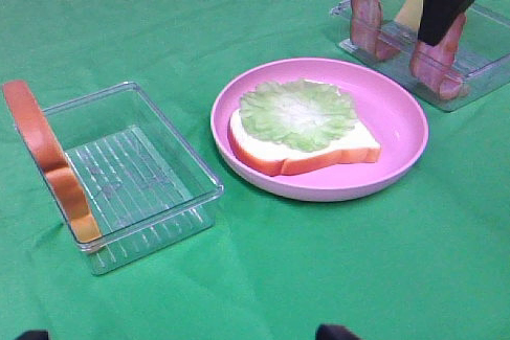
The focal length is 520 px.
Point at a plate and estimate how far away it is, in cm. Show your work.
Location: (390, 112)
Edges: (212, 129), (427, 129)
Span in pixels = 427 - 212 = 215 px
Physical span ≈ 20.8 cm
Distance = focal length · physical span / span in pixels = 520 · 20.8 / 215 = 50.3 cm
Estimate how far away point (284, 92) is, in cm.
55.7
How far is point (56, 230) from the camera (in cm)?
47.9
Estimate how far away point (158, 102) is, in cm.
60.5
